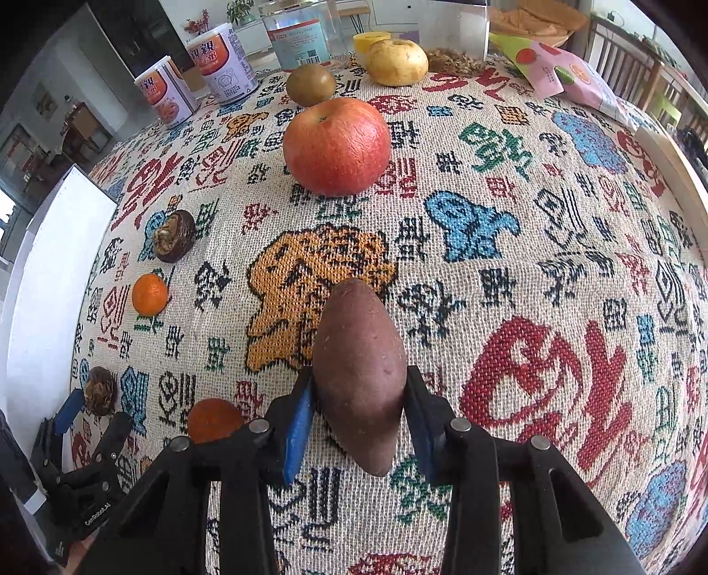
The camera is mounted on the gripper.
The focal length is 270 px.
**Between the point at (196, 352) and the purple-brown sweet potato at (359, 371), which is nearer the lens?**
the purple-brown sweet potato at (359, 371)

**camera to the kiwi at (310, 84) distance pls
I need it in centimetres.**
19 centimetres

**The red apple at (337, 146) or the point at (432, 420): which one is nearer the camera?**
the point at (432, 420)

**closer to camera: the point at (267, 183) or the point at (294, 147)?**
the point at (294, 147)

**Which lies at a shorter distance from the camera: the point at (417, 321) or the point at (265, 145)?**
the point at (417, 321)

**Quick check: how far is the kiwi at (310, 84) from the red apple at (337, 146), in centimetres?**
14 centimetres

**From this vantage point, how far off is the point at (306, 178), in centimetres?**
15 centimetres

